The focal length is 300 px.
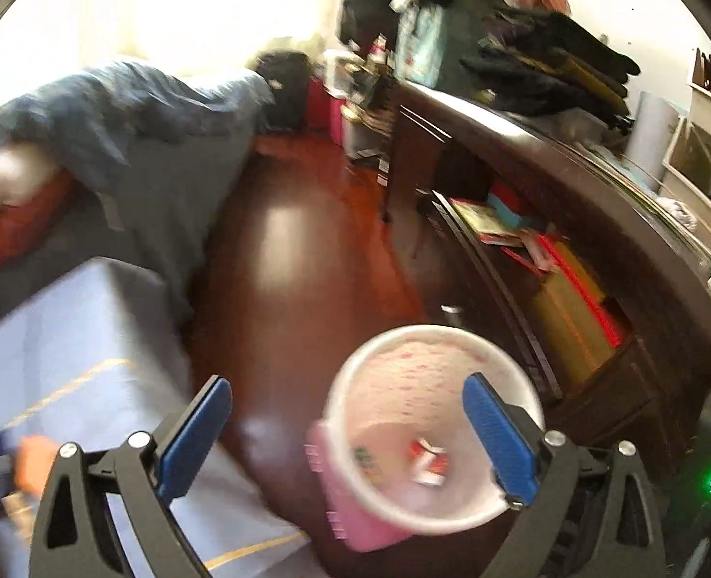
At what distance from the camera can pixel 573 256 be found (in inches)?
15.36

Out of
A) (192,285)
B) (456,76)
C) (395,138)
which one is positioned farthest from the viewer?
(395,138)

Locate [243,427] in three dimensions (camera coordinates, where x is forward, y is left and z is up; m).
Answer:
(0.605, 0.263, -0.326)

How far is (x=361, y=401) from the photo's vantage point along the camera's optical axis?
0.36 meters

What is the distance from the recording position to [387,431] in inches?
17.63

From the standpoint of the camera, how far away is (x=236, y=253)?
3.418 feet

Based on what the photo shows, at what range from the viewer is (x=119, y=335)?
0.607ft

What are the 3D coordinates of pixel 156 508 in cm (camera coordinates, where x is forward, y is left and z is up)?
(3.8, 4.1, -4.6)

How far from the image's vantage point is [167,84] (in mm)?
428

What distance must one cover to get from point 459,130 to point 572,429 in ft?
2.04

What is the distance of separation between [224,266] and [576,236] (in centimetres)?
102.2

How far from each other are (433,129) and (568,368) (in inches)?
26.26

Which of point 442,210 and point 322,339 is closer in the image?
point 442,210

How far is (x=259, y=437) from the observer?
59.4 centimetres

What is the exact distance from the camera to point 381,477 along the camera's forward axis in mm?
383

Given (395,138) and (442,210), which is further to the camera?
(395,138)

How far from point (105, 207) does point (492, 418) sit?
48.7 centimetres
